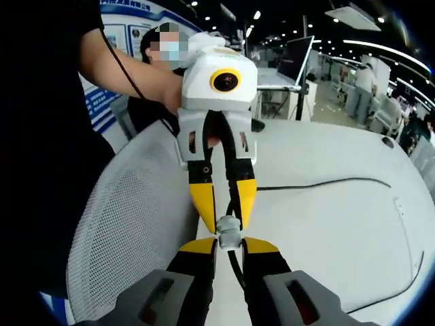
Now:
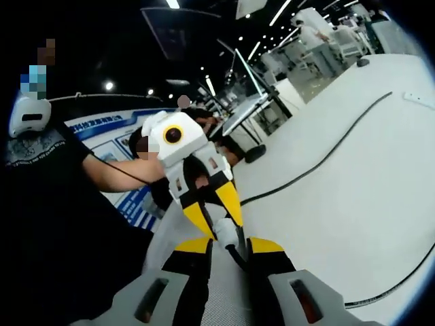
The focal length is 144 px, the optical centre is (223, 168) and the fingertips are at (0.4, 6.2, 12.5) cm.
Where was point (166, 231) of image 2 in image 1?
[129, 156]
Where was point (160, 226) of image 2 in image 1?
[125, 148]
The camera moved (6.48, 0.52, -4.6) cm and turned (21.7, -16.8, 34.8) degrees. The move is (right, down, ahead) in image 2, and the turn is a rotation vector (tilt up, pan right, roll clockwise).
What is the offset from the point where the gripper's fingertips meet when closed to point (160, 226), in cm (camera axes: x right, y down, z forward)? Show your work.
Match in image 1: (125, 148)
Lens distortion: too large to triangulate
Estimated depth ≈ 27.7 cm
Right of the camera ≈ -14.0 cm
Down from the camera ≈ 12.7 cm
From the fingertips = (right, down, depth) − fingertips = (-14.0, 12.7, 27.7) − (0.4, 6.2, 12.5) = (-14.4, 6.5, 15.2) cm
Would closing now pinch that exact spot? no
